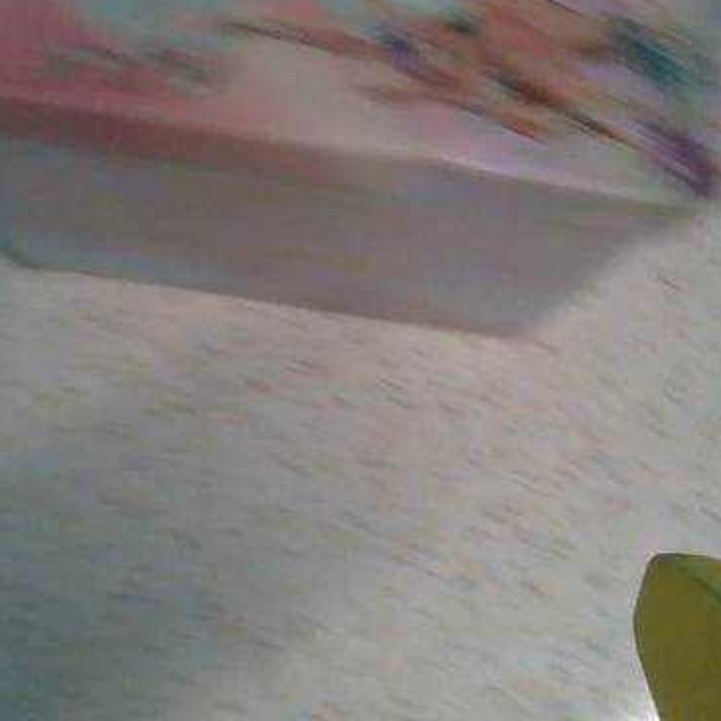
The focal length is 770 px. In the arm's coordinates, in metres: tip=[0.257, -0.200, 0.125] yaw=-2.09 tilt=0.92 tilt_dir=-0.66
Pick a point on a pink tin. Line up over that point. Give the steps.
Pink tin: pixel (392, 78)
Spot straight below the gripper: (215, 628)
Error right in the image ≈ 0.026 m
Error up in the image ≈ 0.105 m
Image right, in the arm's axes = (cos(yaw), sin(yaw)) = (cos(-2.09), sin(-2.09)) = (-0.496, -0.868)
Image up, in the arm's axes = (-sin(yaw), cos(yaw)) = (0.868, -0.496)
Move = error right * image right + error up * image up = 0.026 * (-0.496, -0.868) + 0.105 * (0.868, -0.496) = (0.078, -0.075) m
New position = tip + move = (0.257, -0.200) + (0.078, -0.075) = (0.335, -0.275) m
Distance to move = sqrt(0.078^2 + (-0.075)^2) = 0.108 m
Lined up before the move (within 0.02 m)? 0.108 >= 0.02, so no
